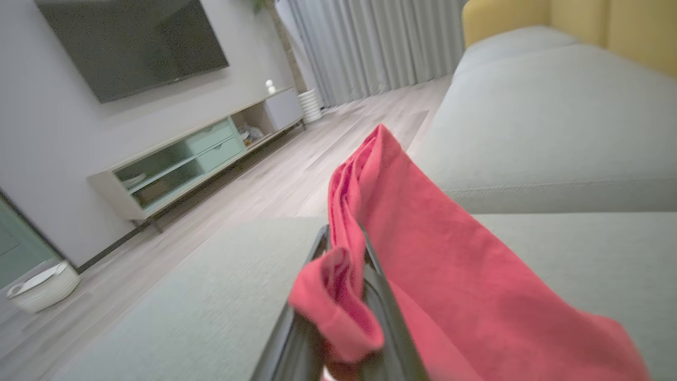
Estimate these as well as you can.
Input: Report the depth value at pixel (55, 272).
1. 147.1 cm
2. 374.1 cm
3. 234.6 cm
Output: 1
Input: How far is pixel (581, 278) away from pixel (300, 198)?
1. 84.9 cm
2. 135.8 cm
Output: 2
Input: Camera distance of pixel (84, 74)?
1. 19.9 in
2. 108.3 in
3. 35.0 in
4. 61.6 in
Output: 4
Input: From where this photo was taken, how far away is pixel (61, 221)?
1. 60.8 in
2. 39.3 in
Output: 1
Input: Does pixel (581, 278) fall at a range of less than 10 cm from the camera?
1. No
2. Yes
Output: 1
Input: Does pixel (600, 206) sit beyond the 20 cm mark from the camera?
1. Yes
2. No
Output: 1
